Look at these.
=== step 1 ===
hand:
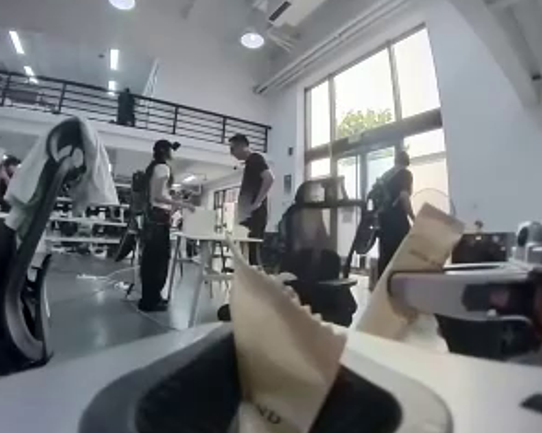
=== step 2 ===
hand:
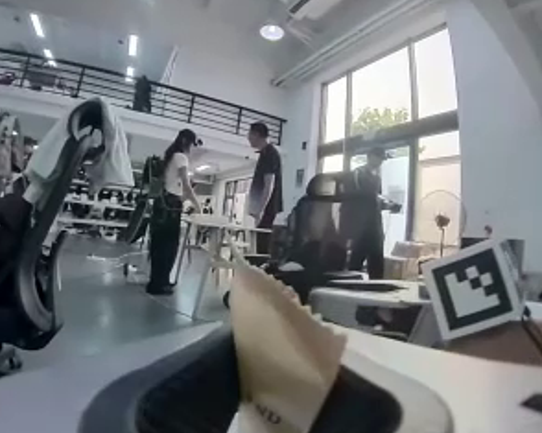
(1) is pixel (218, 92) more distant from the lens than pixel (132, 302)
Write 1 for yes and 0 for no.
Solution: 1
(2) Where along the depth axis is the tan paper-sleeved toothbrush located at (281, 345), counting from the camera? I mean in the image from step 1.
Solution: The estimated depth of the tan paper-sleeved toothbrush located at (281, 345) from the camera is 0.08 metres.
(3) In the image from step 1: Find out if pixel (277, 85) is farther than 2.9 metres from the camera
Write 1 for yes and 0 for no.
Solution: 1
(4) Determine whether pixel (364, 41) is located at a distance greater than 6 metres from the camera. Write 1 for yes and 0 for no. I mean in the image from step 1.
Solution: 0
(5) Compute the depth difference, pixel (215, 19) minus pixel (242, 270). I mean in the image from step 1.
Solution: Behind pixel (242, 270), at a greater camera distance, sits pixel (215, 19), by 5.14 metres.
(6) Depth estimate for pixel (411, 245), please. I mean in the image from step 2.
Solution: The z-distance from the camera to pixel (411, 245) is 3.88 metres.
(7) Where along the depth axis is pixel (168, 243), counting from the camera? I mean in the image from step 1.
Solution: In camera coordinates, pixel (168, 243) has a depth of 2.48 metres.
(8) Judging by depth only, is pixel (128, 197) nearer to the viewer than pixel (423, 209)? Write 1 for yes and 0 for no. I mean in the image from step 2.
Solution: 0
